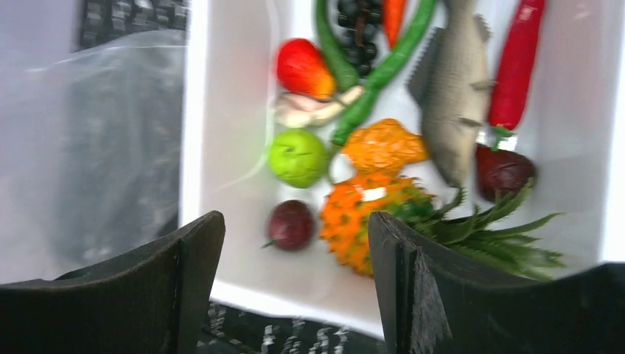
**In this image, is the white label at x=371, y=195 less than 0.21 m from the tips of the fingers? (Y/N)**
Y.

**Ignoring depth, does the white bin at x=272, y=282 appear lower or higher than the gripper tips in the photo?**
Lower.

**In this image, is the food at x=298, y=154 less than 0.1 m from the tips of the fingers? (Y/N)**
N.

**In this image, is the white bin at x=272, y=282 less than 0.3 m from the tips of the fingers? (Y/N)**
Y.

